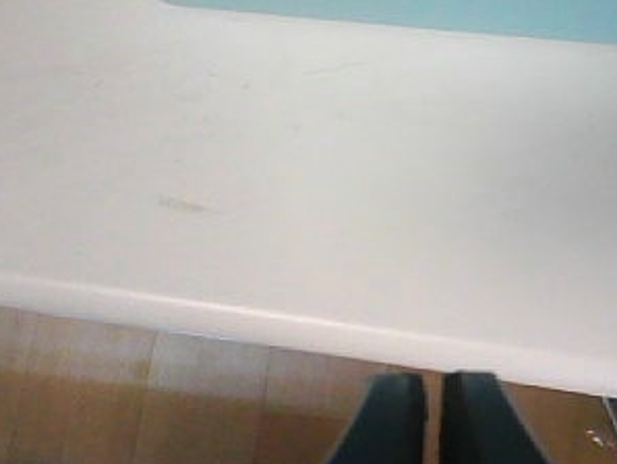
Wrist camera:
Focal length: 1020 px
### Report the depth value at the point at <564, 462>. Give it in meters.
around 1.125 meters

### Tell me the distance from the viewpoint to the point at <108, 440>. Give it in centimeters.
around 113.1 centimeters

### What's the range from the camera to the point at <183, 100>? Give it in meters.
around 0.346 meters

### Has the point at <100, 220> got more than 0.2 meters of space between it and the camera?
yes

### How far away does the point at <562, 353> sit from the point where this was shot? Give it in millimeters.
around 321 millimeters

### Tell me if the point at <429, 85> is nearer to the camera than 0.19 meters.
no

